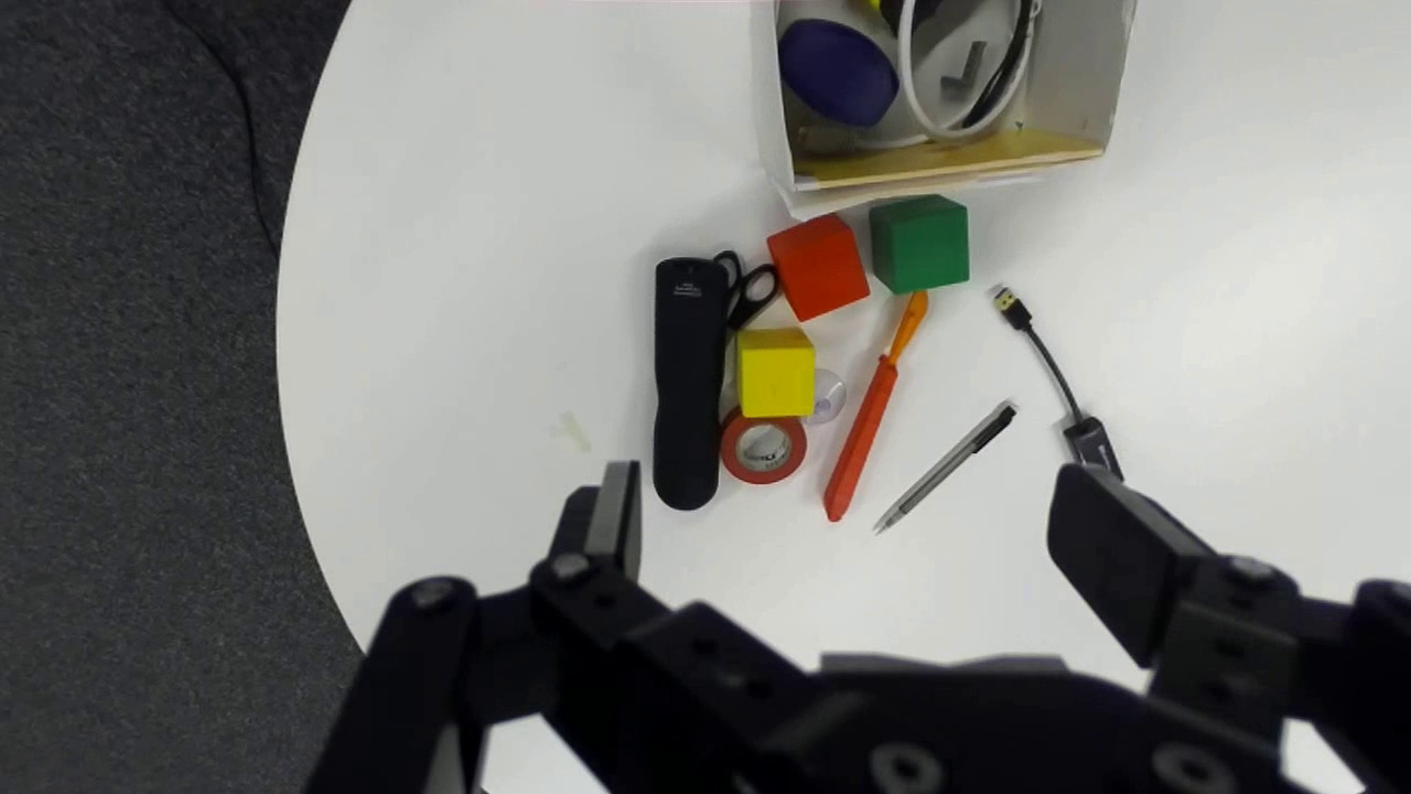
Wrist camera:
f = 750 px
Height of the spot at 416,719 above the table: 18 inches
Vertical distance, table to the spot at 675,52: 0 inches
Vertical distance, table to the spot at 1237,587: 17 inches
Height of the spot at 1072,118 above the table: 2 inches
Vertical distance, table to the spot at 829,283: 2 inches
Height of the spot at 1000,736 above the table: 18 inches
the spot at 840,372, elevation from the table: 0 inches
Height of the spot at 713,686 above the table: 18 inches
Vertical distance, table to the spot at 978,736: 18 inches
